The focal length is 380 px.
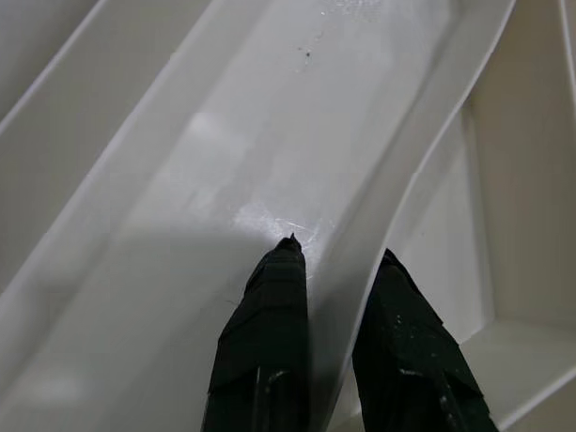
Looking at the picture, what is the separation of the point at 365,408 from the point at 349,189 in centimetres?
7.5

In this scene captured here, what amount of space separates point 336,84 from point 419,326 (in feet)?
0.34

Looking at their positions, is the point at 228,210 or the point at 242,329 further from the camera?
the point at 228,210

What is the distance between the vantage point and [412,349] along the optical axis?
2.42 inches

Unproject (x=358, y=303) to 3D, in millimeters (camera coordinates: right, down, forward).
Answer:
(14, 17, 74)

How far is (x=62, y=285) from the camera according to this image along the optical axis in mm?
108

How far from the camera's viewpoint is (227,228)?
0.12 metres

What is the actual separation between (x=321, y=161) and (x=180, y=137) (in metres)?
0.05

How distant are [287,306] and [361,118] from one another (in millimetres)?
95

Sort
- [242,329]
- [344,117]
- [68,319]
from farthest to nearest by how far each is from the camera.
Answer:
[344,117] → [68,319] → [242,329]

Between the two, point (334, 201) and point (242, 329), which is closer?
point (242, 329)

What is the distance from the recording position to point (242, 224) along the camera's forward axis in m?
0.12

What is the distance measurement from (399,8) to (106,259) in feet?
0.50

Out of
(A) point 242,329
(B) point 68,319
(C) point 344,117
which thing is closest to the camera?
(A) point 242,329

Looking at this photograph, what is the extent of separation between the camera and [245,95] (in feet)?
0.45

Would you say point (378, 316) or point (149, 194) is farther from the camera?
point (149, 194)

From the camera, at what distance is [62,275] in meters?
0.11

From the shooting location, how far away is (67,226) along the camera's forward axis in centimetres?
11.1

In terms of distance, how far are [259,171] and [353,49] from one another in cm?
6.7

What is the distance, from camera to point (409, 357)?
0.06 metres

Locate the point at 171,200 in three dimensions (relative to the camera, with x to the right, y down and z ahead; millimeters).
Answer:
(-36, -5, 119)

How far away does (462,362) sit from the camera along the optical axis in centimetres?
6.6

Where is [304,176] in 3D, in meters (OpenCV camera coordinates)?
(0.006, -0.014, 0.131)
